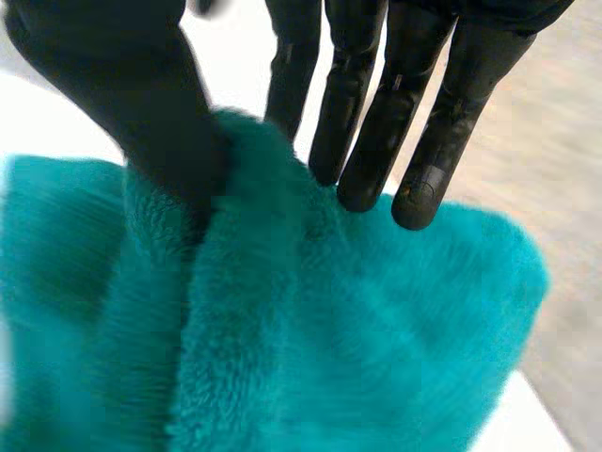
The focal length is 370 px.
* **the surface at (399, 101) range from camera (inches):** 5.2
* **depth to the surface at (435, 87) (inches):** 30.0
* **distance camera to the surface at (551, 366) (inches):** 20.5
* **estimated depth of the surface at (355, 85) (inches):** 5.6
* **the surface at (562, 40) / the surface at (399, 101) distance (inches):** 26.6
